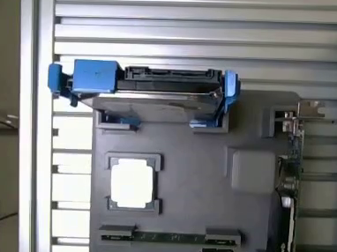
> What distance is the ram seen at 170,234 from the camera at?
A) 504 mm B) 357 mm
B
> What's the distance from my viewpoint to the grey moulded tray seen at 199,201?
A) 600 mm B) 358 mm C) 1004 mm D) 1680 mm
B
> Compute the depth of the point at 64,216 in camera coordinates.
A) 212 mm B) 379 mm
B
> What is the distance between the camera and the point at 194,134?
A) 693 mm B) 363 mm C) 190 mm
B
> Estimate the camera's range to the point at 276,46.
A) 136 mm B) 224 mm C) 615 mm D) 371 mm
D
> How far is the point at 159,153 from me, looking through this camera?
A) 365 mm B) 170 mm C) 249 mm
A
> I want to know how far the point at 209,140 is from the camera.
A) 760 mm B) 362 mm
B
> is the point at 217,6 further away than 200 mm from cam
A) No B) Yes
B
